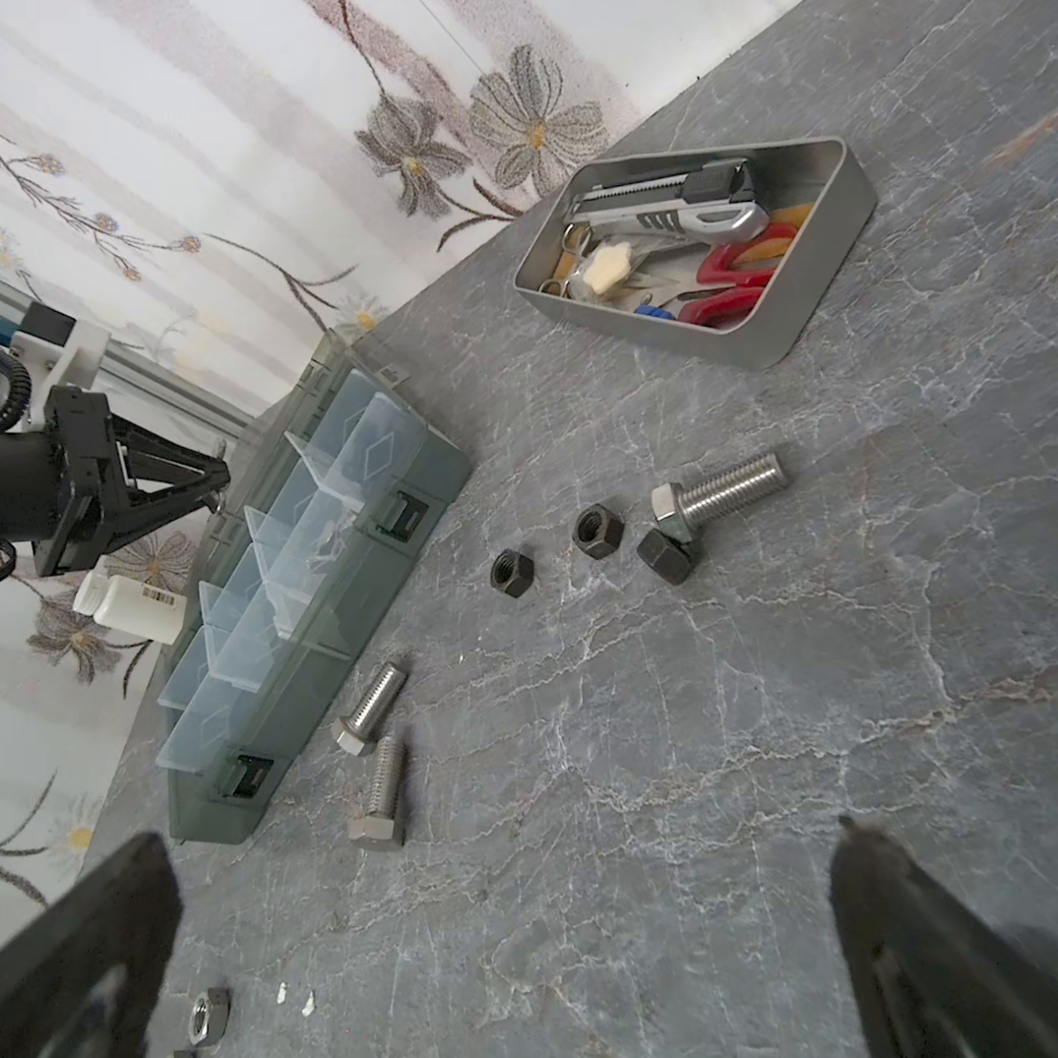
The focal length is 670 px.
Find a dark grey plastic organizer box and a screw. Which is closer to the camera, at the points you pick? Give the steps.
Dark grey plastic organizer box: pixel (316, 536), depth ≈ 45.7 cm
Screw: pixel (690, 508), depth ≈ 26.4 cm
Compare the depths: 26.4 < 45.7
Answer: screw
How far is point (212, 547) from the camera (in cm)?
77.5
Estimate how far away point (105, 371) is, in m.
0.834
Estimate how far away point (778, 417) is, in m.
0.271
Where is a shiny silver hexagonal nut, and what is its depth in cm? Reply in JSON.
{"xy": [212, 1004], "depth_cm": 38.6}
